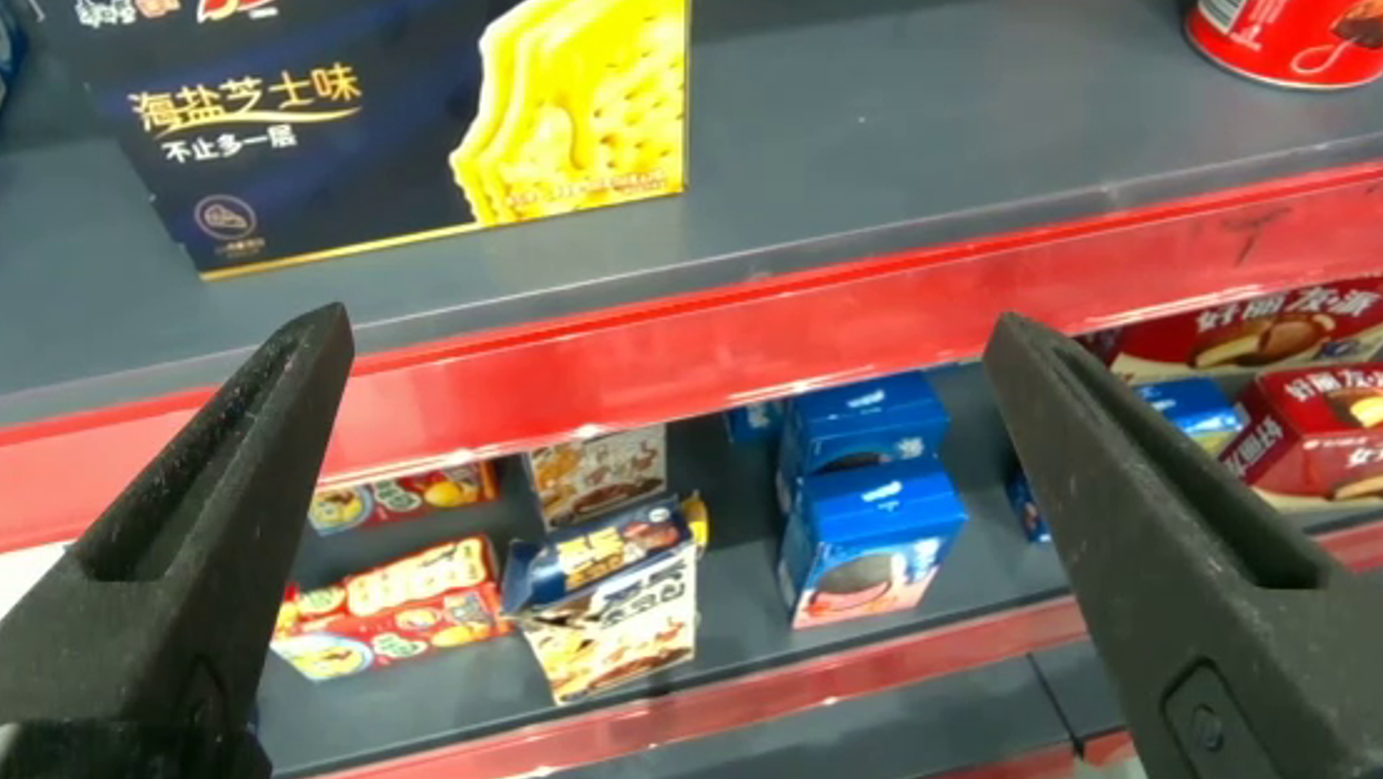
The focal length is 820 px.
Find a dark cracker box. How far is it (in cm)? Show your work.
Position in the image: (403, 86)
Endpoints: (93, 101), (687, 101)
Apparent span = 687 - 93 = 594 px
True span: about 15.8 cm
Depth = focal length * true span / apparent span = 820 * 15.8 / 594 = 21.8 cm
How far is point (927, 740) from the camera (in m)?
0.884
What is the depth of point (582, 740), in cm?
57.2
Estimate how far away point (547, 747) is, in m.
0.571
